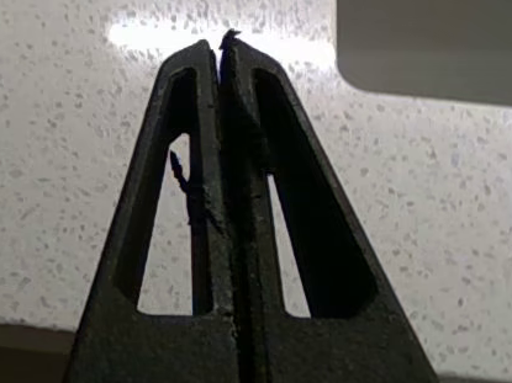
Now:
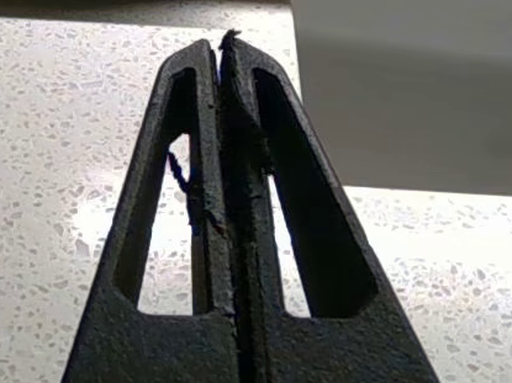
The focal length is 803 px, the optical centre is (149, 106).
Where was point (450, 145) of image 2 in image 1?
[484, 6]
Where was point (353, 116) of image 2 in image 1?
out of view
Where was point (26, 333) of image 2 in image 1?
[70, 234]
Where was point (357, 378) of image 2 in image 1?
on the gripper
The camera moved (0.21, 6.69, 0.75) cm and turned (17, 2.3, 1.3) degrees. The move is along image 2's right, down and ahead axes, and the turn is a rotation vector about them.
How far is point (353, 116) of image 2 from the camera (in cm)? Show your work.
Same point in image 1: out of view, so can't triangulate
Depth ≈ 59.0 cm
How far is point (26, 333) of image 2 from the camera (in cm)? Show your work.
Same point in image 1: (70, 234)
Lens distortion: small
With the camera's turn undone = (70, 234) rotated by (-17, -2.3, -1.3) degrees = (34, 502)
Parallax in y = 502 - 333 = 169 px
Pixels from centre = 502 - 106 = 396 px
Depth = (focal length × move down - pixels from centre × move ahead) / parallax = (803 × 6.69 - 396 × 0.75) / 169 = (5372.07 - 297) / 169 = 5075.07 / 169 = 30.0 cm
